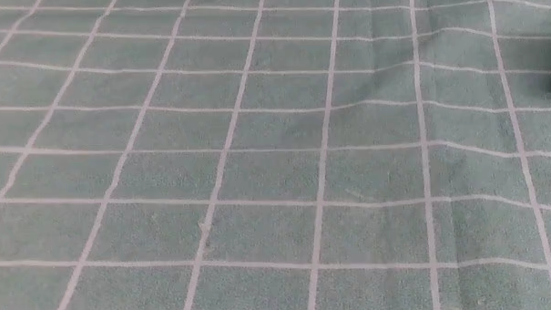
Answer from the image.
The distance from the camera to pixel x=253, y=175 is 38.2 cm.
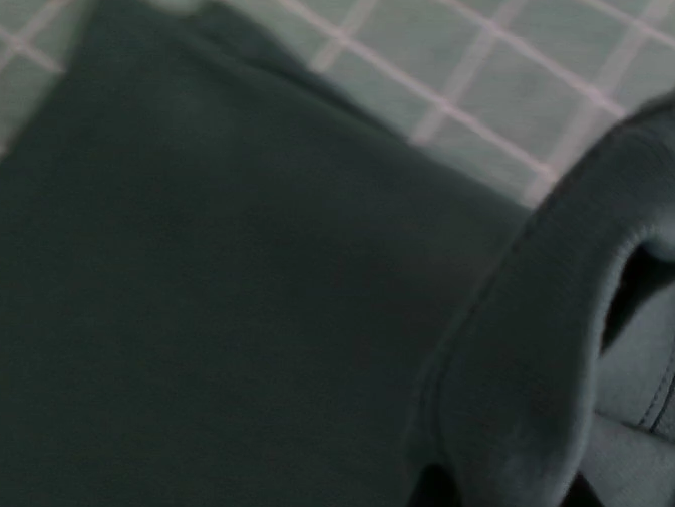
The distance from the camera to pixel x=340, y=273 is 30.8 cm.
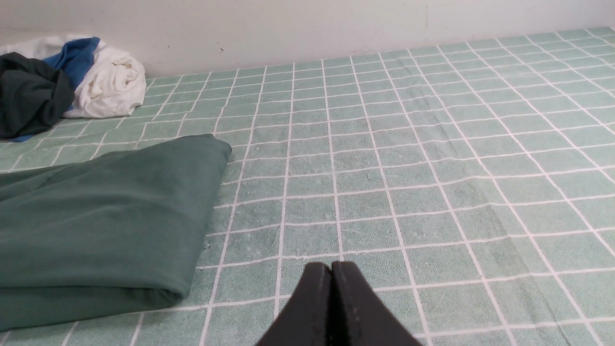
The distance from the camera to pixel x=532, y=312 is 27.9 cm.
